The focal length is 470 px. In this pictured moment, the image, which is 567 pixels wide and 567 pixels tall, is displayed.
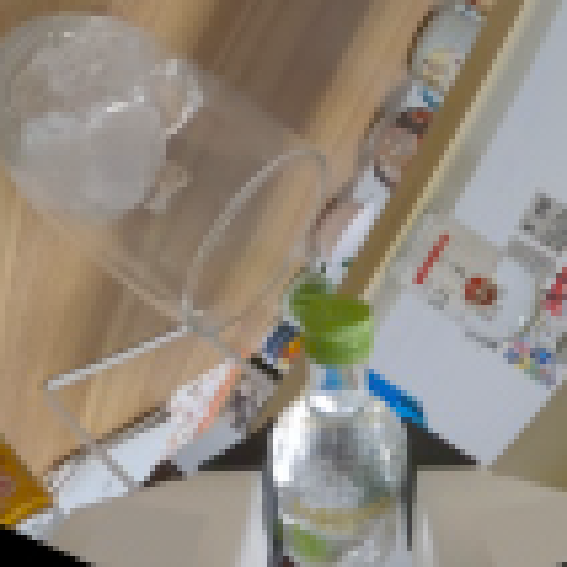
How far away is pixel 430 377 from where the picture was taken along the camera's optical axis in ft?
6.83

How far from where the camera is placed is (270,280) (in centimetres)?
15.4

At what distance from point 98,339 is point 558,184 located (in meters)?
1.86

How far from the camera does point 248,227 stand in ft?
0.52

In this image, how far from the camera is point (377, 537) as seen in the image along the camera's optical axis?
4.66 inches

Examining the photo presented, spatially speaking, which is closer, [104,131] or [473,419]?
[104,131]

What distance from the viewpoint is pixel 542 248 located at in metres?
1.74

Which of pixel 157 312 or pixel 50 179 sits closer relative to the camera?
pixel 50 179

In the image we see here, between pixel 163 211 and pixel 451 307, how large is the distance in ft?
0.43

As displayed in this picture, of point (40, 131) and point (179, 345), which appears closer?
point (40, 131)

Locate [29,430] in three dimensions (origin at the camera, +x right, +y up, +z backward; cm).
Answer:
(-21.0, -13.0, -33.2)

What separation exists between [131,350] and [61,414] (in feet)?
0.34

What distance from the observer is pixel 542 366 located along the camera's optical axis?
184.0 cm

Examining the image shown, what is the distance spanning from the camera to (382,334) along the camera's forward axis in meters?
2.14

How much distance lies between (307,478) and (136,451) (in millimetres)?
466

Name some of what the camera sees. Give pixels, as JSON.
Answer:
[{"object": "glass", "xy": [157, 173]}, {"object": "green cap", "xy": [334, 328]}]

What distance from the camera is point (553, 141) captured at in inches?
63.48

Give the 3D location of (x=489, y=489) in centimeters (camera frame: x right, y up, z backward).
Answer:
(4.4, -4.9, -9.1)
